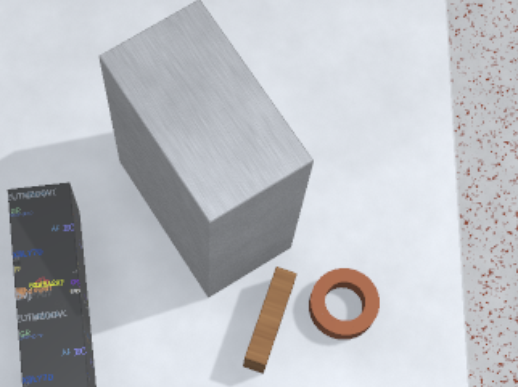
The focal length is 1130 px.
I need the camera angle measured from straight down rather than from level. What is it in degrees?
20
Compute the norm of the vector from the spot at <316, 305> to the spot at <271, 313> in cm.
4.4
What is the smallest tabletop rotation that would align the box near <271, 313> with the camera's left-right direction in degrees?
72
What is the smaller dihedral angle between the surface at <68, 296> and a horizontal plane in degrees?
0
